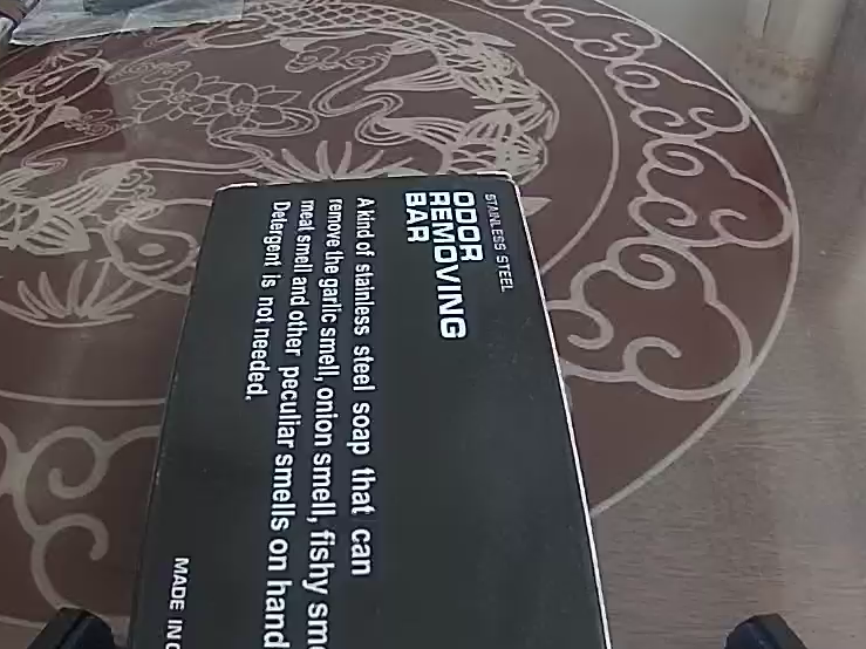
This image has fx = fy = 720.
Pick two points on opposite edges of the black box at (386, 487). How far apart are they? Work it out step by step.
Real size ≈ 5.8 cm
Edges: (153, 491), (582, 485)
Apparent size = sqrt((582 - 153)^2 + (491 - 485)^2) = 429 px
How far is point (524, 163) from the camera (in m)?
0.195
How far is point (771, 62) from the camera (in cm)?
24.9
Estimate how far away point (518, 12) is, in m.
0.262
